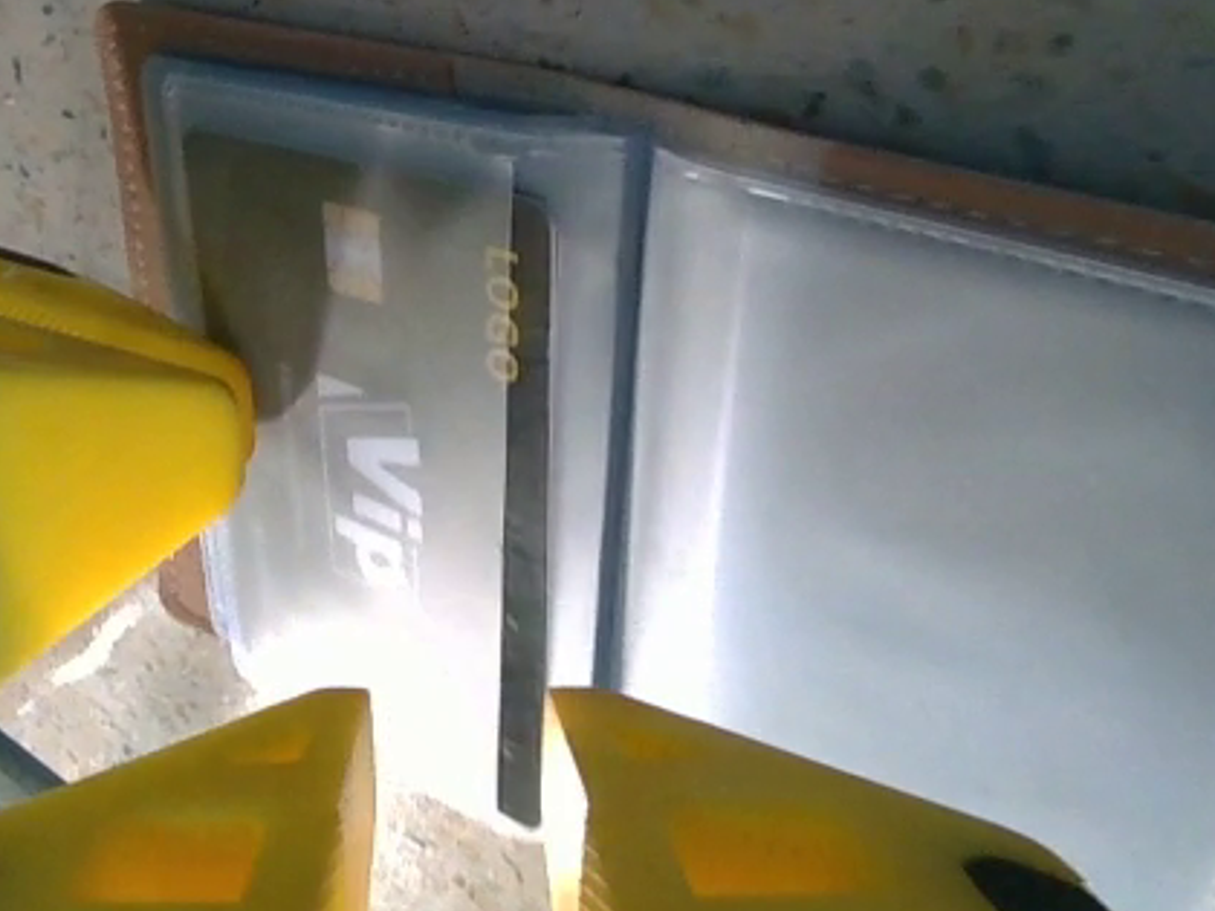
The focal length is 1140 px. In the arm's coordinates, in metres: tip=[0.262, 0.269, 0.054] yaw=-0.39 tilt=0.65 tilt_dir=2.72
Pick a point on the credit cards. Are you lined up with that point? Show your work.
Credit cards: pixel (380, 400)
Going straight down, the gripper lands at: (661, 539)
Error right in the image ≈ -0.036 m
Error up in the image ≈ 0.007 m
Image right, in the arm's axes = (cos(yaw), sin(yaw)) = (cos(-0.39), sin(-0.39)) = (0.925, -0.380)
Image up, in the arm's axes = (-sin(yaw), cos(yaw)) = (0.380, 0.925)
Move = error right × image right + error up × image up = -0.036 × (0.925, -0.380) + 0.007 × (0.380, 0.925) = (-0.031, 0.020) m
Target = tip + move = (0.262, 0.269) + (-0.031, 0.020) = (0.231, 0.289) m
Distance to move = √((-0.031)² + 0.020²) = 0.037 m
Lined up (within 0.02 m)? 0.037 ≥ 0.02, so no
